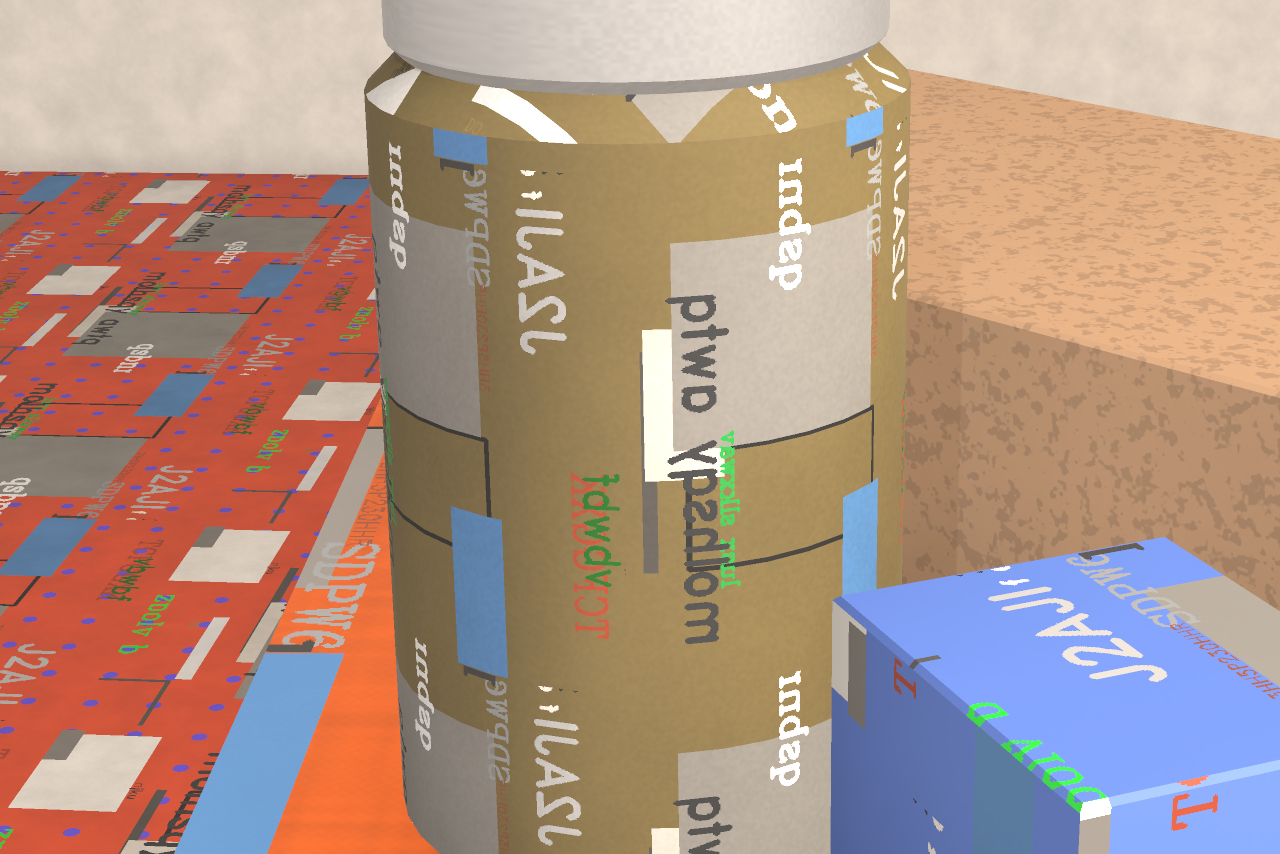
Q1. What's the distance from my viewpoint to the spot at (432,519)?
A. 0.347 m
B. 0.656 m
A1. A.

Q2. What's the distance from my viewpoint to the spot at (1035,420)?
A. 0.227 m
B. 0.743 m
C. 0.411 m
D. 1.343 m
A2. C.

Q3. What's the distance from my viewpoint to the spot at (150,559)?
A. 4.524 m
B. 2.191 m
A3. B.

Q4. What's the distance from my viewpoint to the spot at (770,450)?
A. 0.988 m
B. 0.478 m
C. 0.333 m
D. 0.688 m
A4. C.

Q5. What's the distance from my viewpoint to the spot at (890,106)?
A. 0.140 m
B. 0.334 m
C. 0.515 m
D. 0.217 m
A5. B.

